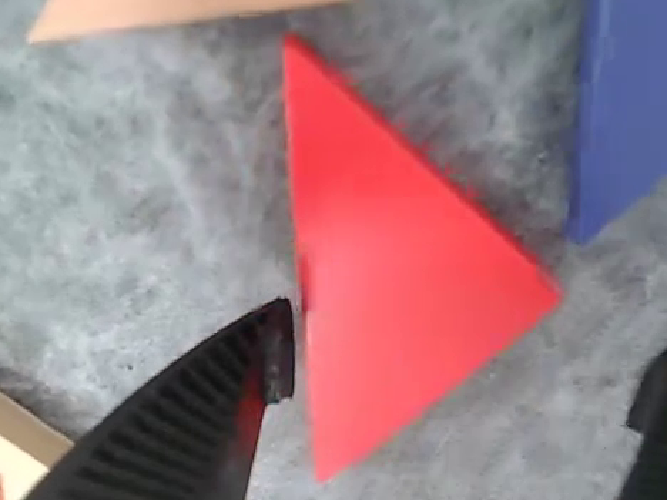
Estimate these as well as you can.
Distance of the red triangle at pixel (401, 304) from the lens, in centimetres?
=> 11 centimetres
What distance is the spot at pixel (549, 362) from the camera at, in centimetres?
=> 14 centimetres
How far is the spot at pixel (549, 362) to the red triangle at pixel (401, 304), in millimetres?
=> 42 millimetres
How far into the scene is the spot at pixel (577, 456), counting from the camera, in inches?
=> 6 inches
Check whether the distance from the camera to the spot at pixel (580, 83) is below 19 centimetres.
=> yes
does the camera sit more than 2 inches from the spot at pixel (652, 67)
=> yes
